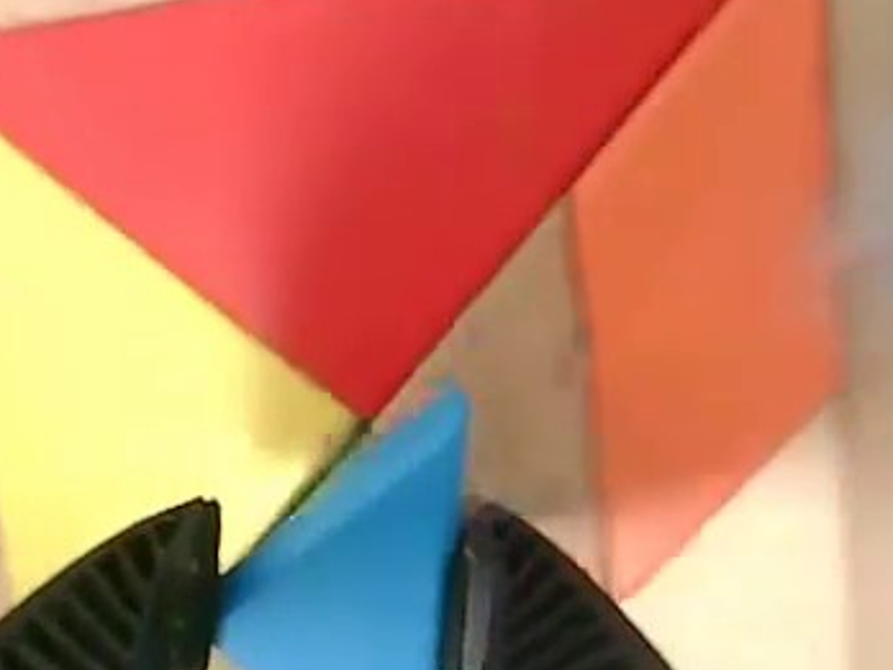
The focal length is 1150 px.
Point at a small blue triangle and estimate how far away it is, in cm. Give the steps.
Position in the image: (337, 609)
Edge pixels: (220, 602), (449, 611)
Size in the image = √((449 - 220)² + (611 - 602)²) = 229 px
True size ≈ 2.4 cm
Depth = focal length · true size / size in the image = 1150 · 2.4 / 229 = 12.1 cm
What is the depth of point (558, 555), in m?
0.12
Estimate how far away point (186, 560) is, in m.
0.12
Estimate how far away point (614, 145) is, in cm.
11.7
